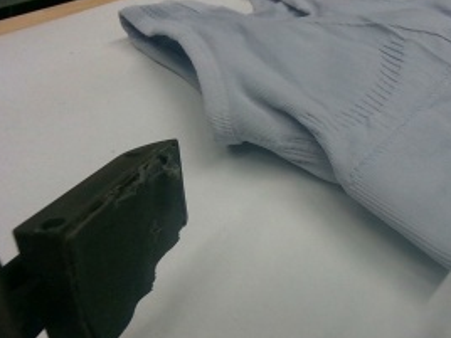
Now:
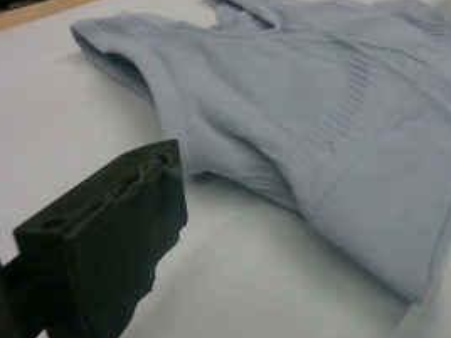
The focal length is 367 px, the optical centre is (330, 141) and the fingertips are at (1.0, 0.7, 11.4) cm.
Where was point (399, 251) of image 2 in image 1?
[436, 220]
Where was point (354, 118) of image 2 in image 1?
[389, 96]
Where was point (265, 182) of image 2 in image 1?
[301, 153]
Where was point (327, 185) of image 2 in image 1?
[363, 155]
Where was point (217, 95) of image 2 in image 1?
[257, 70]
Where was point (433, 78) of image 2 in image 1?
out of view
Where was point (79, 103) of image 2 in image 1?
[125, 82]
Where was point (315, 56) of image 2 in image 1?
[351, 38]
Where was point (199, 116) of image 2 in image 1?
[239, 89]
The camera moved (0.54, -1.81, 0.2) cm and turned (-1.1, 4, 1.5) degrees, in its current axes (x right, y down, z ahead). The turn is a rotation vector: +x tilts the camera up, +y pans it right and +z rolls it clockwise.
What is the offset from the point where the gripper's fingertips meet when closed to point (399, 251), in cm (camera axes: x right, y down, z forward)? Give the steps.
Match in image 1: (436, 220)
Lens distortion: small
Without the rotation = (436, 220) rotated by (1.1, -4, -1.5) degrees = (410, 209)
Disparity in y = 209 - 251 = -42 px
Pixels from centre = 209 - 141 = 68 px
Depth = (focal length × move down - pixels from centre × move ahead) / disparity = (367 × (-1.81) - 68 × 0.2) / (-42) = (-664.27 - 13.6) / (-42) = -677.87 / (-42) = 16.1 cm
Right of the camera = (x - centre x) × depth / focal length = (399 - 330) × 16.1 / 367 = 3.0 cm
Down from the camera = (y - centre y) × depth / focal length = (251 - 141) × 16.1 / 367 = 4.8 cm
From the fingertips = (right, down, depth) - fingertips = (3.0, 4.8, 16.1) - (1.0, 0.7, 11.4) = (2.0, 4.1, 4.7) cm
Is that point where the fingertips would close? no
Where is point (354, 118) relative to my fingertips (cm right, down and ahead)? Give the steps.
Match in image 1: (389, 96)
Lens distortion: small
Without the rotation = (389, 96) rotated by (1.1, -4, -1.5) degrees = (362, 88)
Disparity in y = 88 - 118 = -30 px
Pixels from centre = 88 - 141 = -53 px
Depth = (focal length × move down - pixels from centre × move ahead) / disparity = (367 × (-1.81) - (-53) × 0.2) / (-30) = (-664.27 - (-10.6)) / (-30) = -653.67 / (-30) = 21.8 cm
Right of the camera = (x - centre x) × depth / focal length = (354 - 330) × 21.8 / 367 = 1.4 cm
Down from the camera = (y - centre y) × depth / focal length = (118 - 141) × 21.8 / 367 = -1.4 cm
From the fingertips = (right, down, depth) - fingertips = (1.4, -1.4, 21.8) - (1.0, 0.7, 11.4) = (0.4, -2.1, 10.4) cm
Is that point where the fingertips would close? no
